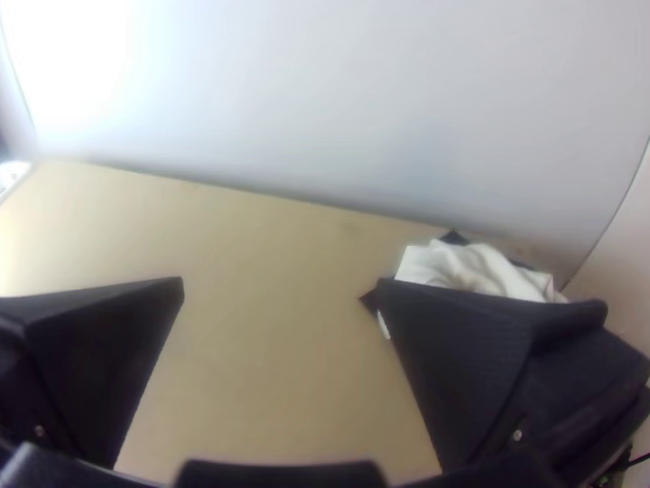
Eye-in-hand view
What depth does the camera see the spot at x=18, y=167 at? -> approx. 60.6 cm
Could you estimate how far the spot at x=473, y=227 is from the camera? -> approx. 59.5 cm
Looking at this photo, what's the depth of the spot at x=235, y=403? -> approx. 29.7 cm
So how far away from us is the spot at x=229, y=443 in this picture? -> approx. 26.6 cm
